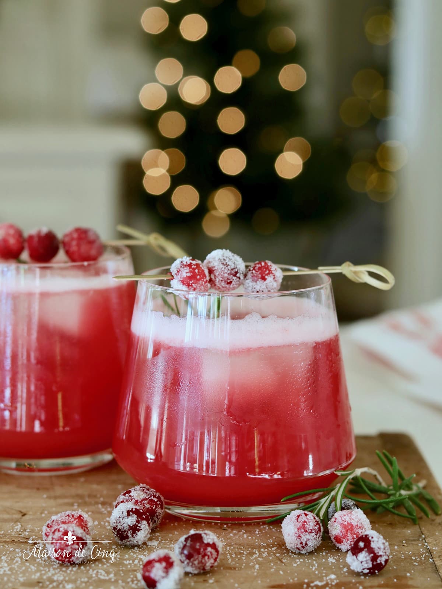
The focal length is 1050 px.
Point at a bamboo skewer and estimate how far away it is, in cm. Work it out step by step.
Pixel: (342, 268)
Edges: (116, 278), (392, 275)
Span in pixels = √((392 − 116)² + (278 − 275)²) = 276 px
Physical span ≈ 11.3 cm
Depth = focal length × physical span / span in pixels = 1050 × 11.3 / 276 = 43.0 cm
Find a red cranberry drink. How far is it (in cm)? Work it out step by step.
Pixel: (233, 397)
Edges: (152, 486), (330, 290)
Span in pixels = √((330 − 152)² + (486 − 290)²) = 265 px
Physical span ≈ 10.5 cm
Depth = focal length × physical span / span in pixels = 1050 × 10.5 / 265 = 41.6 cm
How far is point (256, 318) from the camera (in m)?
0.406
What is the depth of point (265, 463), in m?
0.411
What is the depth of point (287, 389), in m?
0.412
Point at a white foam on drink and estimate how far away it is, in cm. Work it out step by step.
Pixel: (240, 329)
Edges: (132, 331), (336, 322)
Span in pixels = √((336 − 132)² + (331 − 322)²) = 204 px
Physical span ≈ 7.9 cm
Depth = focal length × physical span / span in pixels = 1050 × 7.9 / 204 = 40.7 cm
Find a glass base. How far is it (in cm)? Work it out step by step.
Pixel: (235, 512)
Edges: (168, 512), (320, 494)
Span in pixels = √((320 − 168)² + (512 − 494)²) = 153 px
Physical span ≈ 6.2 cm
Depth = focal length × physical span / span in pixels = 1050 × 6.2 / 153 = 42.5 cm
